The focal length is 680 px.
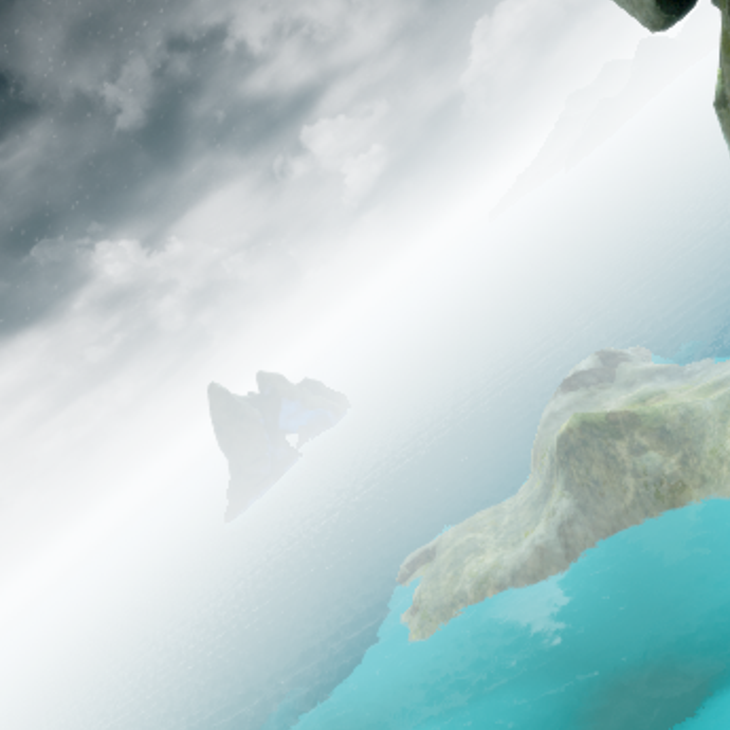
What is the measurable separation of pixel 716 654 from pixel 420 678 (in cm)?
2338

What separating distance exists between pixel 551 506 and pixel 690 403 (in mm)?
13626

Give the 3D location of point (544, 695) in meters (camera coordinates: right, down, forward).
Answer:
(11.81, 21.56, 44.68)

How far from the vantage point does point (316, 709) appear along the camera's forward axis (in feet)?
202

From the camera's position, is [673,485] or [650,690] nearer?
[650,690]

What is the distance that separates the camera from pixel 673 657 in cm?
4141

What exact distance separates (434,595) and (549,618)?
1193 centimetres

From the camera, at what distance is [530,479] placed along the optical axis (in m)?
67.6

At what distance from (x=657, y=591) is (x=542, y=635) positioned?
29.8ft

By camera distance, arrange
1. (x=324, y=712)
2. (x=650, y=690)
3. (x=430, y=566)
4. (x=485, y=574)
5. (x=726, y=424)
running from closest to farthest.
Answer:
(x=650, y=690), (x=726, y=424), (x=485, y=574), (x=324, y=712), (x=430, y=566)

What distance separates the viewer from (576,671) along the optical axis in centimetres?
4546

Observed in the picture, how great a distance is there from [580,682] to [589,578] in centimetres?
720

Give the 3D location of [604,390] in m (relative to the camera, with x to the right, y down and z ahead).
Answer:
(23.28, 2.45, 65.96)

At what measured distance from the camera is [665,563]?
4570 centimetres

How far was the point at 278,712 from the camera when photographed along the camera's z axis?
239ft

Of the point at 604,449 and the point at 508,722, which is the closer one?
the point at 508,722

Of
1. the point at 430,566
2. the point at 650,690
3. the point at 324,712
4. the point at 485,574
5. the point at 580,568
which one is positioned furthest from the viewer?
the point at 430,566

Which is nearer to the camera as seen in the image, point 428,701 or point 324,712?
point 428,701

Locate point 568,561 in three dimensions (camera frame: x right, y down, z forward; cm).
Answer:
(1506, 1452, 5036)

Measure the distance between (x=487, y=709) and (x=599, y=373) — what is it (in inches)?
1378

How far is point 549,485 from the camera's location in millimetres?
57868

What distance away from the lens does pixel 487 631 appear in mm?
52988

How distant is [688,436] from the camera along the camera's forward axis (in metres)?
48.0
